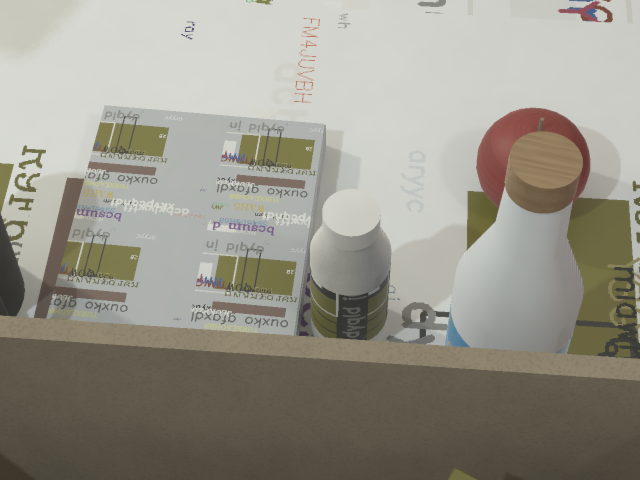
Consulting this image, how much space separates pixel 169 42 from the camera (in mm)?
893

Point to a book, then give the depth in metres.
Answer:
(193,223), 0.780 metres

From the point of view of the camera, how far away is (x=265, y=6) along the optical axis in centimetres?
91.2

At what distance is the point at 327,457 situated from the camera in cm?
63.3

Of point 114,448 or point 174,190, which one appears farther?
point 174,190

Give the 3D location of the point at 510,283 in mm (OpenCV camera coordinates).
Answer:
(84, 19, 582)

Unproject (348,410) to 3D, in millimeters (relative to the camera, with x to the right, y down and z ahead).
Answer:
(13, 77, 591)

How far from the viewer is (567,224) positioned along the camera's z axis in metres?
0.56

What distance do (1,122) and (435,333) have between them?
316mm

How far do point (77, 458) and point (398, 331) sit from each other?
0.670 ft

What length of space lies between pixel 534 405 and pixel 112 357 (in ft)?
0.60

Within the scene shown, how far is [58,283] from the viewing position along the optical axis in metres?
0.76

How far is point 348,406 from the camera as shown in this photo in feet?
1.93

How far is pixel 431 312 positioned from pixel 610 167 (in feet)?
0.52

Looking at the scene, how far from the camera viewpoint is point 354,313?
712 mm

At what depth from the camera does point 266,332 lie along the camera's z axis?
73.6 cm

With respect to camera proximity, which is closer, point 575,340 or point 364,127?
point 575,340

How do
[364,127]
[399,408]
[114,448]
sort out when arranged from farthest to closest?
[364,127], [114,448], [399,408]
